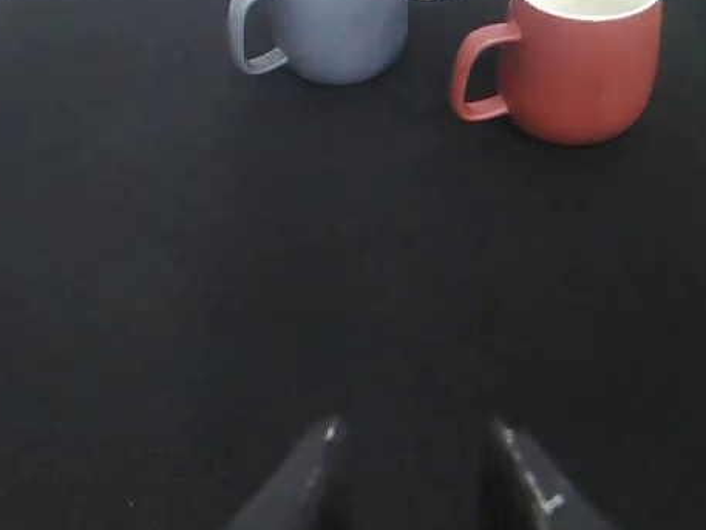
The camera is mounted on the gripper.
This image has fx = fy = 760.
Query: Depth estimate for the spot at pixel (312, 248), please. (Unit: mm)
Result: roughly 393 millimeters
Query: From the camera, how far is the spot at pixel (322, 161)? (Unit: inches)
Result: roughly 17.3 inches
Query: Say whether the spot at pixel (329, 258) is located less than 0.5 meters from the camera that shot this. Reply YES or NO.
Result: YES
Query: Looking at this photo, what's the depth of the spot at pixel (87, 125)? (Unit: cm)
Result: roughly 48.0 centimeters
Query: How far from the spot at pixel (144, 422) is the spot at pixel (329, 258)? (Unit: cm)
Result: roughly 11.9 centimeters
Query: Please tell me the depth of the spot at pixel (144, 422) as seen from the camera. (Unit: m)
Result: roughly 0.331 meters
